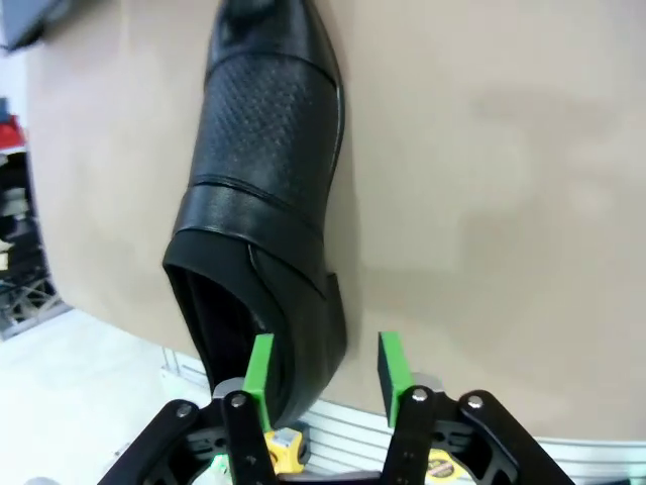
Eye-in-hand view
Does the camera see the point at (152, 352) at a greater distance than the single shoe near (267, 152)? Yes.
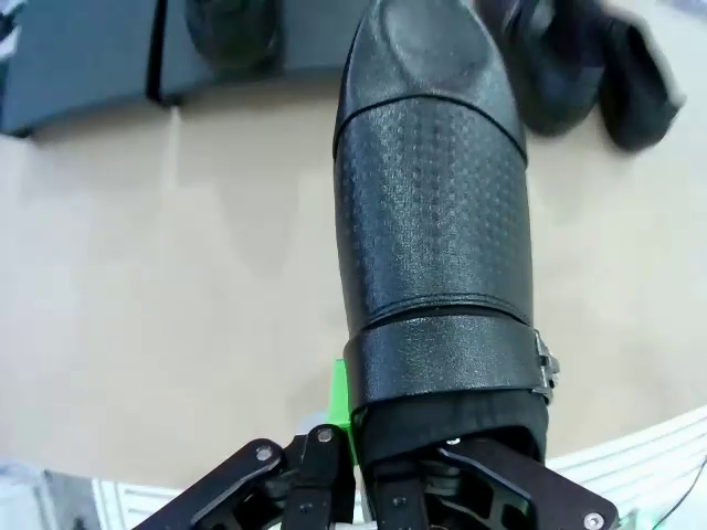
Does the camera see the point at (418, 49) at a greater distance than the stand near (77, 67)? No.
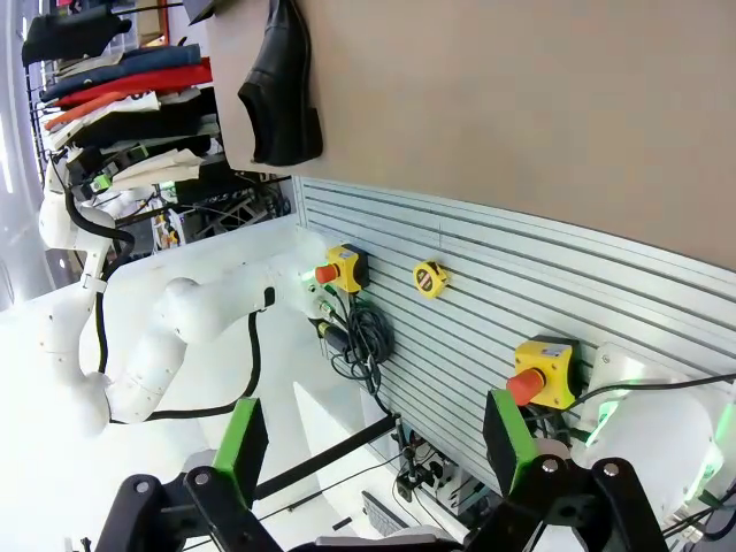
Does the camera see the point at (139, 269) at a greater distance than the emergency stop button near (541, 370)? Yes.
